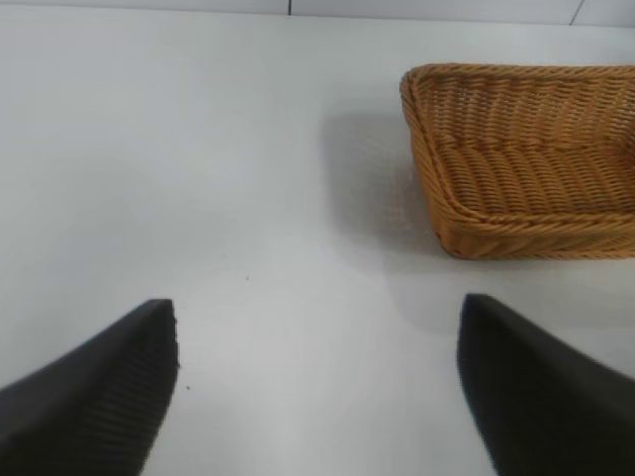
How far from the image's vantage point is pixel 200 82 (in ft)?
1.874

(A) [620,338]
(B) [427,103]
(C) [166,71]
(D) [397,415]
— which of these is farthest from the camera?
(C) [166,71]

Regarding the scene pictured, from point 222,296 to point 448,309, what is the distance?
0.180m

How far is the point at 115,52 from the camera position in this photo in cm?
58.9

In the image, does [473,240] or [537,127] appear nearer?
[473,240]

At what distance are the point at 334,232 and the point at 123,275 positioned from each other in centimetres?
17.6

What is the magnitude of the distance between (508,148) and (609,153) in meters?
0.106

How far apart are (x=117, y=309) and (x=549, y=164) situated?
0.415 m

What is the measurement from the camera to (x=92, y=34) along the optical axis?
1.986 feet

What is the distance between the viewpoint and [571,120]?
0.515m

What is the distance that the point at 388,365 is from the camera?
388mm

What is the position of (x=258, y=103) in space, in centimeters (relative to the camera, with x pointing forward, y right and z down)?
(55.8, -6.3, -14.4)

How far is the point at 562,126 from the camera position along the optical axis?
51.9 centimetres

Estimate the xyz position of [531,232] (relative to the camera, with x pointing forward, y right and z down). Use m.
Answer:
(0.362, 0.148, -0.004)

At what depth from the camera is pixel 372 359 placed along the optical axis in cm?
39.0

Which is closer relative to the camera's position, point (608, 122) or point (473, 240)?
point (473, 240)

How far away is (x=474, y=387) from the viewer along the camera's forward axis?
0.115 metres

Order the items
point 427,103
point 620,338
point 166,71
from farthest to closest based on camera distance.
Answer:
point 166,71
point 427,103
point 620,338

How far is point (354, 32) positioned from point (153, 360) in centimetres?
62.4

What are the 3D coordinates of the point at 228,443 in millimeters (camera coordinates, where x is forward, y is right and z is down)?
(345, -58, 133)

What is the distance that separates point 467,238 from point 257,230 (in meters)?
0.176

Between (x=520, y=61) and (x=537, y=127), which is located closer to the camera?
(x=537, y=127)

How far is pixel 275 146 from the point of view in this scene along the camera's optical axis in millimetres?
520
